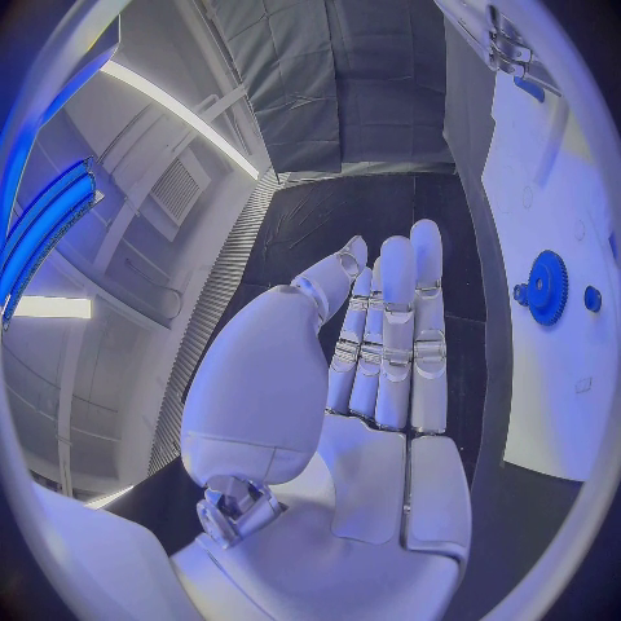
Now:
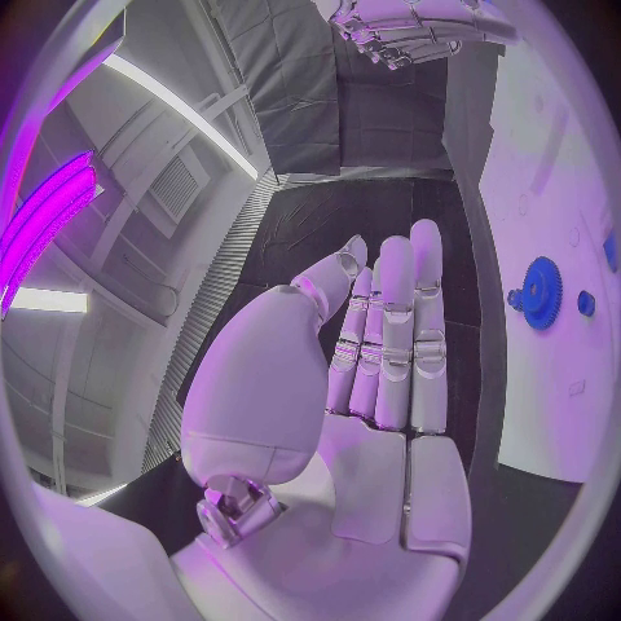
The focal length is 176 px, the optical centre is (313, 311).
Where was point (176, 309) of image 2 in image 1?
[180, 311]
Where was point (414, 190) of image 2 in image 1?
[416, 185]
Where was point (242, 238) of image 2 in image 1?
[244, 238]
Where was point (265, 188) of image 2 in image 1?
[266, 188]
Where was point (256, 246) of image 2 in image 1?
[258, 246]
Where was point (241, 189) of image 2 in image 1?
[242, 189]
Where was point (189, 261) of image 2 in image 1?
[192, 263]
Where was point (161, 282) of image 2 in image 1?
[164, 285]
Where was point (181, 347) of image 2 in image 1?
[185, 348]
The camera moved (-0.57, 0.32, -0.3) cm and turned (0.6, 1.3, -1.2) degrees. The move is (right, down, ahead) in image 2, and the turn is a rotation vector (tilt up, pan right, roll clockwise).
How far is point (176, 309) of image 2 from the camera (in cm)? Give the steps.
In image 1: (180, 311)
Lens distortion: too large to triangulate
Estimated depth ~ 123.2 cm
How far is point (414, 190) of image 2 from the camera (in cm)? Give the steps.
In image 1: (416, 185)
Lens distortion: too large to triangulate
Estimated depth ~ 91.2 cm
